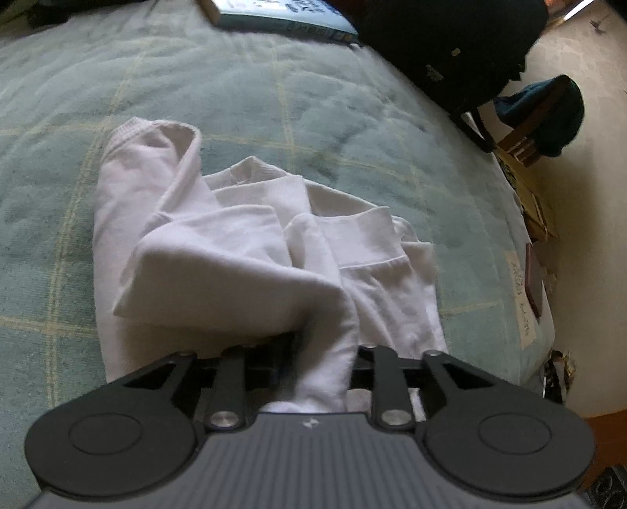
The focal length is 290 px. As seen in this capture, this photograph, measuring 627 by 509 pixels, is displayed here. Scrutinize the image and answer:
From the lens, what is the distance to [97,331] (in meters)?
0.130

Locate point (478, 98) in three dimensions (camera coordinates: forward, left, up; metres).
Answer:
(0.489, -0.368, 0.362)

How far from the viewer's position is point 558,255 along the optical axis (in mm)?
1111

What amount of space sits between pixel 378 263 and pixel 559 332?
1.565 meters

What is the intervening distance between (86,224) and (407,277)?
0.772ft

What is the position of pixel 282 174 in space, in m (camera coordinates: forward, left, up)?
(0.207, 0.021, 0.066)

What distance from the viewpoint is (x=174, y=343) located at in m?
0.100

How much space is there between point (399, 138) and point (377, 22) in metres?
0.339

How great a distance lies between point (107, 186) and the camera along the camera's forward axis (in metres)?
0.114

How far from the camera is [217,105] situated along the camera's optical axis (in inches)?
8.82

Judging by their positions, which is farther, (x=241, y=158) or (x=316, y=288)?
(x=241, y=158)

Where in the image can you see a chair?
(548,118)

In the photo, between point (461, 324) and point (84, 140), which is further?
point (461, 324)

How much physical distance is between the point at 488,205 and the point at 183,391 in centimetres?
50.5

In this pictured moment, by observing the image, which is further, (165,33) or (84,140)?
(165,33)

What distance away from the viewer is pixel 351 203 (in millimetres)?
235

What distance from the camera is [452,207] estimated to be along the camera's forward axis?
1.138 feet

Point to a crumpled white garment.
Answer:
(220, 243)

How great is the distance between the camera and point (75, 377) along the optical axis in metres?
0.114
